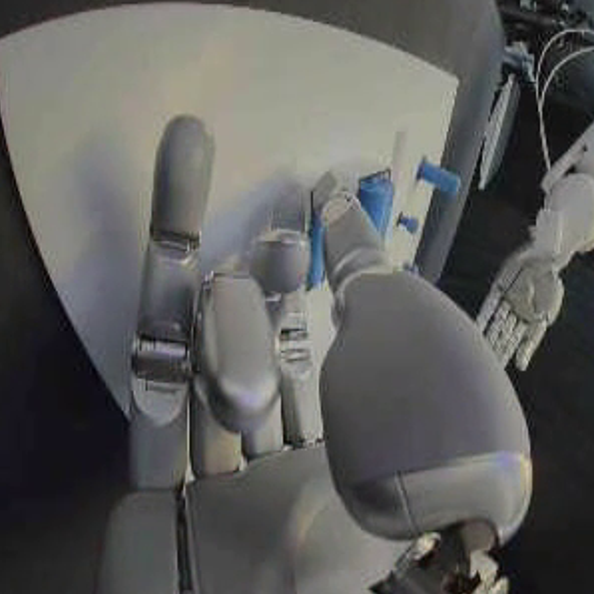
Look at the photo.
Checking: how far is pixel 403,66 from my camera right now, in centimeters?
16.3 cm.
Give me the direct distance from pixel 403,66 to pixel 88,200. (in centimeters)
20.9 cm.
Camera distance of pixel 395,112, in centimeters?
17.8 cm.
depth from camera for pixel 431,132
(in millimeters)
242 mm.
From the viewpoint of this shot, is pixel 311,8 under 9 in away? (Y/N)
Y.
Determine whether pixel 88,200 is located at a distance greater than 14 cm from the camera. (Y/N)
N.
